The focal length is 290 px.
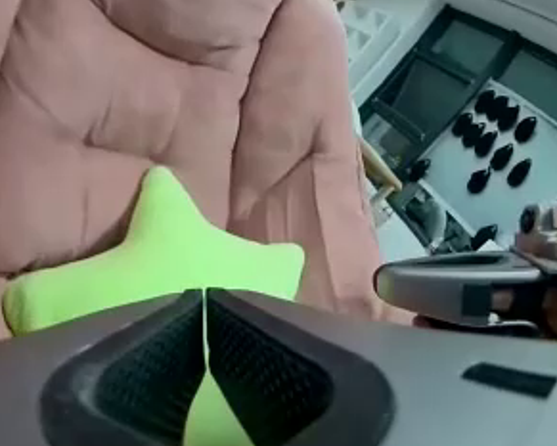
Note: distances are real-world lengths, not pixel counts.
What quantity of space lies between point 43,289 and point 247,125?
1.129 ft

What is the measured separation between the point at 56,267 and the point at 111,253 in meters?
0.058

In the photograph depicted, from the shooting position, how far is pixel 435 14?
268.9 centimetres

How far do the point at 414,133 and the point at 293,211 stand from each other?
2.946 metres

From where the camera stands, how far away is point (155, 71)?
29.6 cm

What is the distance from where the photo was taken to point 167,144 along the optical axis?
0.347m

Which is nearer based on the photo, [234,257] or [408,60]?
[234,257]

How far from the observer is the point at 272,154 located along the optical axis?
0.430m

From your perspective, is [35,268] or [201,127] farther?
[201,127]

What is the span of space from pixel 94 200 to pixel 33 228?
0.076 meters

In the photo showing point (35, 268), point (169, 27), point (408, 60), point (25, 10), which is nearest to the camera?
point (25, 10)

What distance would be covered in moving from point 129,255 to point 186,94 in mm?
223

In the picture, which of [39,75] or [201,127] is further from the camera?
[201,127]

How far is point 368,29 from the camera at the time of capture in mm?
2733

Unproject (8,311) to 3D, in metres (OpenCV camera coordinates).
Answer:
(-0.221, 0.093, 0.186)

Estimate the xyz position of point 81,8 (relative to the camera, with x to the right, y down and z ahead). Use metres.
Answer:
(-0.182, -0.200, 0.180)

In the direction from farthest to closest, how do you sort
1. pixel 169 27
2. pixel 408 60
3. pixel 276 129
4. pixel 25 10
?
1. pixel 408 60
2. pixel 276 129
3. pixel 169 27
4. pixel 25 10

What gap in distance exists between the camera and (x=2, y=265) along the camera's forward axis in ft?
0.606

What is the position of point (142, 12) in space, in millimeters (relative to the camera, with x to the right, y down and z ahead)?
(-141, -227, 233)

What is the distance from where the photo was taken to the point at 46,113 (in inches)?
7.55

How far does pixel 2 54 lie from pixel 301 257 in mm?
399

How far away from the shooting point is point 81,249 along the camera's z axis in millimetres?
257

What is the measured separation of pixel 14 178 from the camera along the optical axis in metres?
0.179
